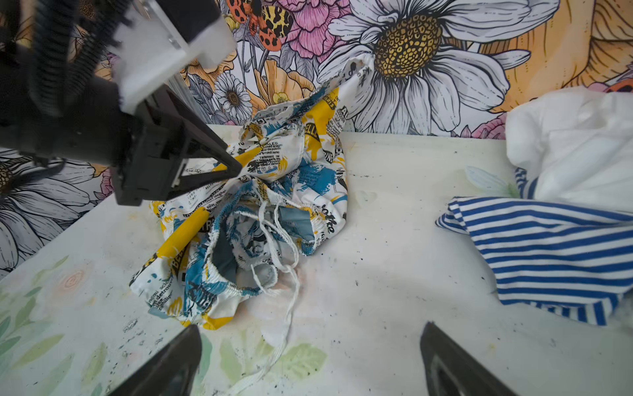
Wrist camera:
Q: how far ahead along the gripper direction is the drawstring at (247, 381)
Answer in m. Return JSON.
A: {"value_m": 0.06}
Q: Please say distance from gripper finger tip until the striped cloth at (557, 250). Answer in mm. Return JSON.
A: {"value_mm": 209}
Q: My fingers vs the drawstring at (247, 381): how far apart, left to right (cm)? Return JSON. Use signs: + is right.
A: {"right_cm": -6}
